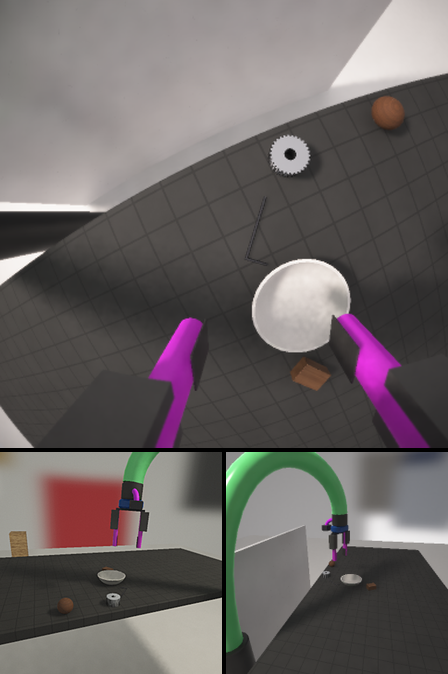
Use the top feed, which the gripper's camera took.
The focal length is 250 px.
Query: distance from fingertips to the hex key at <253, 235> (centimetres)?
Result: 14.5 cm.
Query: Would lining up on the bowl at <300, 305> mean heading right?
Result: Yes.
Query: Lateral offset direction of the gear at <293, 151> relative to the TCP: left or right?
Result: Right.
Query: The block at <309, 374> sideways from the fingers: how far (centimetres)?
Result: Right 5.9 cm.
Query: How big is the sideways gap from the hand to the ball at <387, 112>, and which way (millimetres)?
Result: Right 137 mm.
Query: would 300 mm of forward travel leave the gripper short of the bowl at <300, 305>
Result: No.
